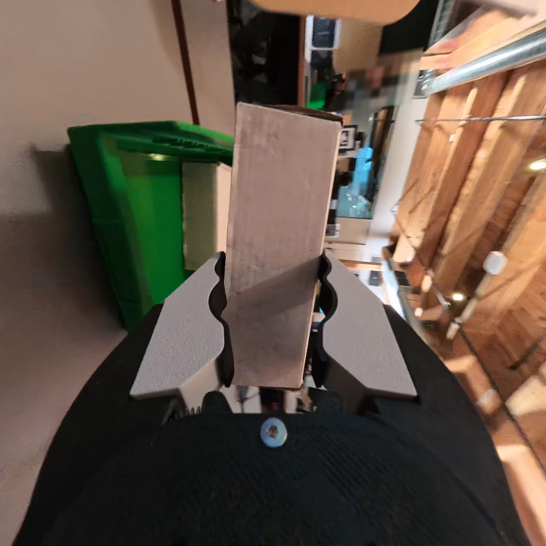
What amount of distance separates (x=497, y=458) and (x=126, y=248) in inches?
8.87

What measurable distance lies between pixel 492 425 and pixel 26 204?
4190 millimetres

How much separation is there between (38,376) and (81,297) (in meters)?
0.07

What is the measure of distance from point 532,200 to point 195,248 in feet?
12.09

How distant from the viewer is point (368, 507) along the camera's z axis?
0.131ft

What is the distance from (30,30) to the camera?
15.3cm

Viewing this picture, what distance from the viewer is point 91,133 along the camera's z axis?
0.504 feet

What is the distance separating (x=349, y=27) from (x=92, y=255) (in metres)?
1.64

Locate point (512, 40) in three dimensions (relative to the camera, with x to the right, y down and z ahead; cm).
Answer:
(301.7, -292.8, 288.8)

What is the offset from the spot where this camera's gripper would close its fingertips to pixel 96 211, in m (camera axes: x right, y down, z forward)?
(-0.137, -0.034, 0.026)

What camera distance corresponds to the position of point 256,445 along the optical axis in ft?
0.16

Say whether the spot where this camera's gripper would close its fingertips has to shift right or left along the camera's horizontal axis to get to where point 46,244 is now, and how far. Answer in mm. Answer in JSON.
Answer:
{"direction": "left", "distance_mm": 174}

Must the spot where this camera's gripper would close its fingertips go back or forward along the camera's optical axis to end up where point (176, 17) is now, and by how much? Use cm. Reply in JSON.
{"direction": "forward", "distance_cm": 12.9}

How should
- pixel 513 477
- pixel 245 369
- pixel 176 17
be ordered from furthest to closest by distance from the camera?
pixel 513 477, pixel 176 17, pixel 245 369

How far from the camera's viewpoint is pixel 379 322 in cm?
8.3

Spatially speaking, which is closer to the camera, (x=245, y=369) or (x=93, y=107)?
(x=245, y=369)

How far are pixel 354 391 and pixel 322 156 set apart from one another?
0.338 feet

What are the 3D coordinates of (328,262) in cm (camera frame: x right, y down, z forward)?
(2.8, -0.5, 11.7)

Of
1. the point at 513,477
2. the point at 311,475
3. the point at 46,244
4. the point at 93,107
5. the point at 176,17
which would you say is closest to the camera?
the point at 311,475

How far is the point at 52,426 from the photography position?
196mm

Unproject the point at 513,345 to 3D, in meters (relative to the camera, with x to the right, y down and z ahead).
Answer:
(3.111, 0.933, 2.964)

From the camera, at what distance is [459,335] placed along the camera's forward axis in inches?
147.19

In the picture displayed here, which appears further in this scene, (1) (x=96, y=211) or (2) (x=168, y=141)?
(2) (x=168, y=141)

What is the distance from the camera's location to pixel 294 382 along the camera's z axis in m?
0.14

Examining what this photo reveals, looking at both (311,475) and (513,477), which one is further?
(513,477)

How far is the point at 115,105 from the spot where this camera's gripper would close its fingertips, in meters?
0.22

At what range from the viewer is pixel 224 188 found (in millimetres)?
336
